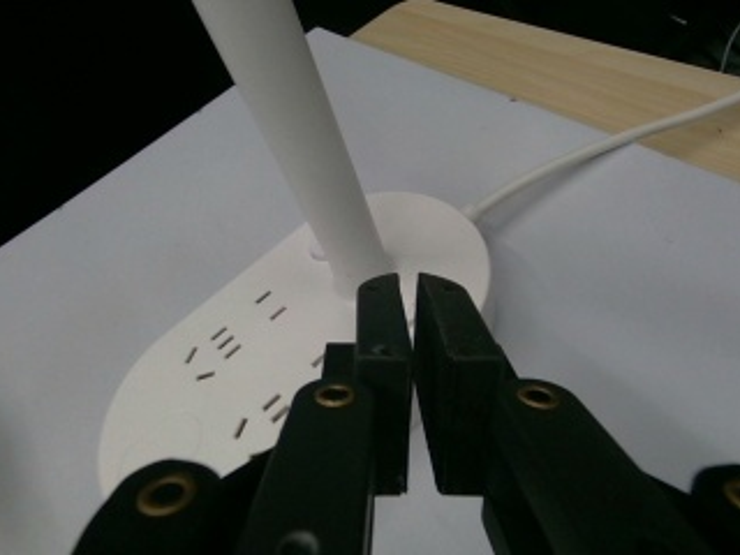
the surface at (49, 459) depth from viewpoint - 23.2 cm
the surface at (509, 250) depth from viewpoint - 23.7 cm
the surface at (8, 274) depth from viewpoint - 32.7 cm
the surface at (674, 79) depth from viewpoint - 31.0 cm
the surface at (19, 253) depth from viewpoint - 33.7 cm
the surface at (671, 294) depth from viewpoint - 20.2 cm
